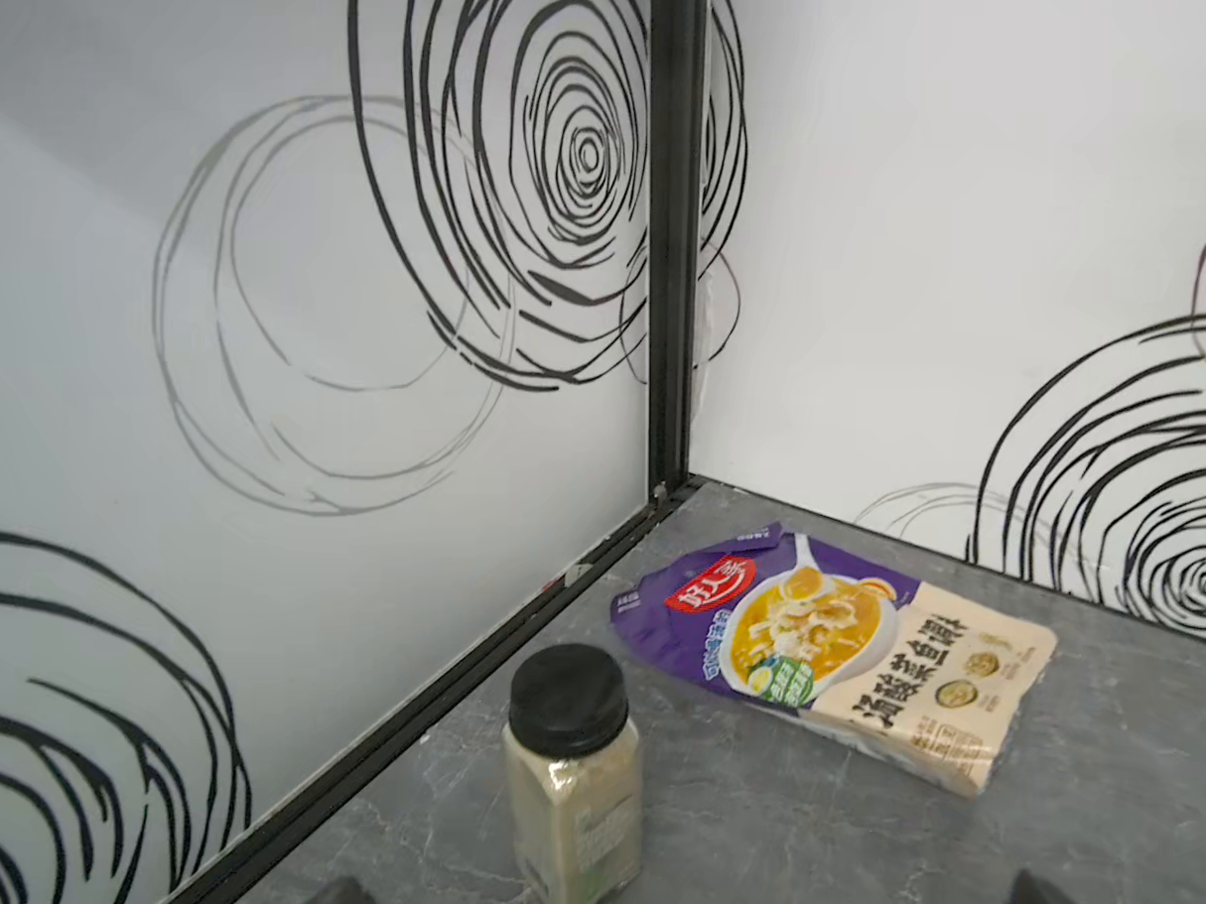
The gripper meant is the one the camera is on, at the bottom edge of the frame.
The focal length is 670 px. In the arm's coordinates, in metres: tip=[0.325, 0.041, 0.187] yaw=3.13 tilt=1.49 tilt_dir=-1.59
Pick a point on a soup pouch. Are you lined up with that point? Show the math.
Soup pouch: pixel (837, 657)
Where the gripper would land, going straight down: below the image
Offset right in the image ≈ 0.094 m
Offset up in the image ≈ 0.234 m
Image right, in the arm's axes = (cos(yaw), sin(yaw)) = (cos(3.13), sin(3.13)) = (-1.000, 0.012)
Image up, in the arm's axes = (-sin(yaw), cos(yaw)) = (-0.012, -1.000)
Move = offset right × image right + offset up × image up = 0.094 × (-1.000, 0.012) + 0.234 × (-0.012, -1.000) = (-0.097, -0.233) m
Goal = tip + move = (0.325, 0.041) + (-0.097, -0.233) = (0.228, -0.192) m
Length of the move = √((-0.097)² + (-0.233)²) = 0.252 m
Lined up (within 0.02 m)? 0.252 ≥ 0.02, so no
